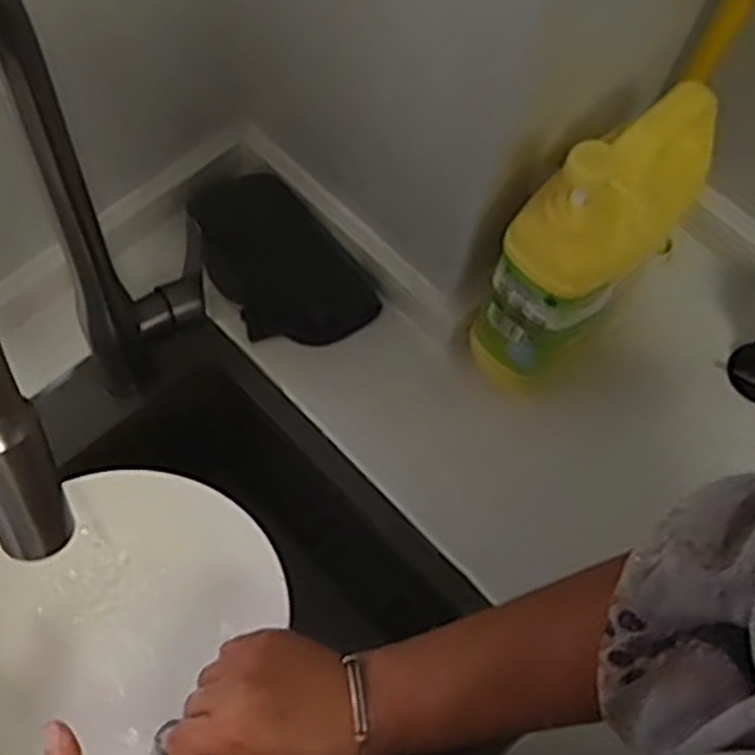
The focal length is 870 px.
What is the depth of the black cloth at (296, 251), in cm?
72.3
